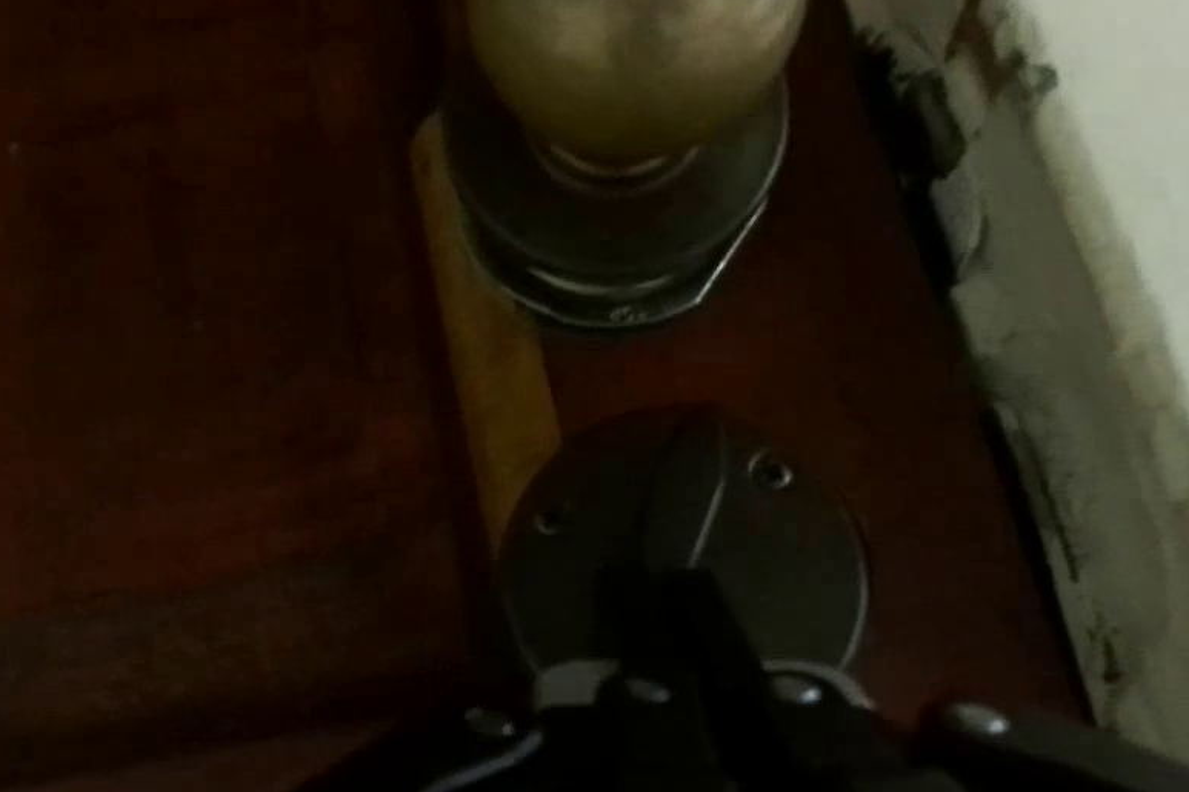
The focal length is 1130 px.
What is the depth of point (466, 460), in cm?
22.9
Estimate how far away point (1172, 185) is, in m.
0.185
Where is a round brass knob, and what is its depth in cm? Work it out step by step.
Location: (632, 34)
Endpoints: (476, 57), (785, 57)
Size in pixels = 785 − 476 = 309 px
Physical size ≈ 4.8 cm
Depth = focal length × physical size ÷ size in pixels = 1130 × 4.8 ÷ 309 = 17.6 cm
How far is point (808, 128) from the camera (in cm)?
23.3
